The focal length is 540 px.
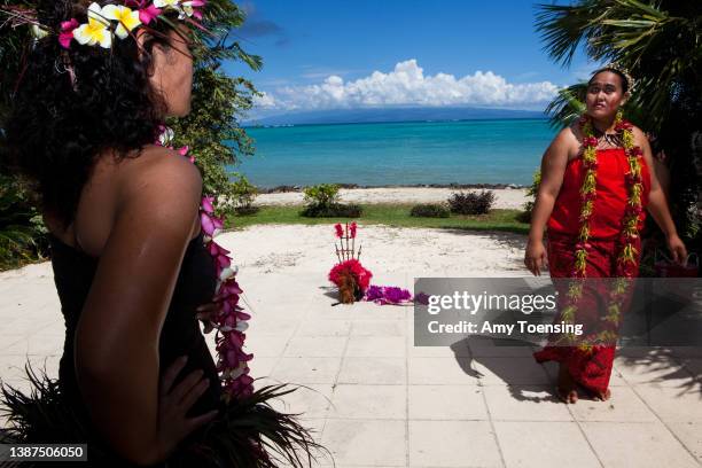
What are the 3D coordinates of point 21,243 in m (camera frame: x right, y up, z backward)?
(-5.63, -0.17, -9.19)

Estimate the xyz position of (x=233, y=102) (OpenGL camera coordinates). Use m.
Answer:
(-2.75, 3.07, -12.58)

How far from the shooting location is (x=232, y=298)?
1915 millimetres

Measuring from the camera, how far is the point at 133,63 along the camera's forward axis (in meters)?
1.05

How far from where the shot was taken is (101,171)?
100 cm

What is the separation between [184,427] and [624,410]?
3386 millimetres

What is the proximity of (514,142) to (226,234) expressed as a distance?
6705 centimetres

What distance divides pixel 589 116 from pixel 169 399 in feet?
10.9

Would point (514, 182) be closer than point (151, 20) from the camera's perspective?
No

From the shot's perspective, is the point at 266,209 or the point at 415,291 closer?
the point at 415,291

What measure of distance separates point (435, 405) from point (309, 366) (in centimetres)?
120

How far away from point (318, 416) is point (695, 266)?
3.96 meters

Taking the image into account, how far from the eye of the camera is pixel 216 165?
41.8 ft

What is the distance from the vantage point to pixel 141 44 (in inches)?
42.9

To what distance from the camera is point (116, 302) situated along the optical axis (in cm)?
83

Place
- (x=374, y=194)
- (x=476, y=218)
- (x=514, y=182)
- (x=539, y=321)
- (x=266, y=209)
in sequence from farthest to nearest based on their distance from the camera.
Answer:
(x=514, y=182), (x=374, y=194), (x=266, y=209), (x=476, y=218), (x=539, y=321)

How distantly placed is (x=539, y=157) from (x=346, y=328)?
48.9 meters

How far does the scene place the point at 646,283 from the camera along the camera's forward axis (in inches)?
219

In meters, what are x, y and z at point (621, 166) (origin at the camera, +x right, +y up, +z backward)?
(1.73, 0.43, -3.45)

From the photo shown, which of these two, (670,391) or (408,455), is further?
(670,391)

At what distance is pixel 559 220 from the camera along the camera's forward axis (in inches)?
144

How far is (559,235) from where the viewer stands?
3.68 m

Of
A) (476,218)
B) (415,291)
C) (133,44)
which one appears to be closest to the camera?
(133,44)
